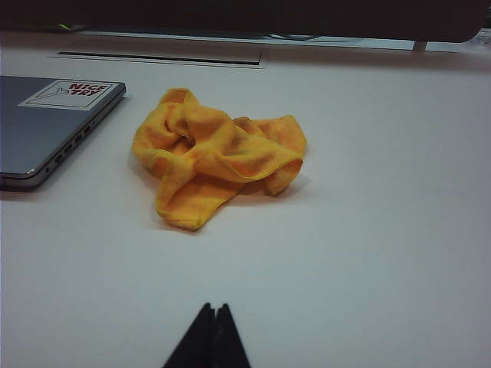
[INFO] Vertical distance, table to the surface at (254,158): 31 mm
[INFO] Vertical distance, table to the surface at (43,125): 20 mm
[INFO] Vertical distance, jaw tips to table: 119 mm
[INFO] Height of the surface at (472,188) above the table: 0 mm
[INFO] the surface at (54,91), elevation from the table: 20 mm
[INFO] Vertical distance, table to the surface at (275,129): 17 mm
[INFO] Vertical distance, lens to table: 207 mm
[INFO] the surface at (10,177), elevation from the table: 17 mm
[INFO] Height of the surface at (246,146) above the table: 30 mm
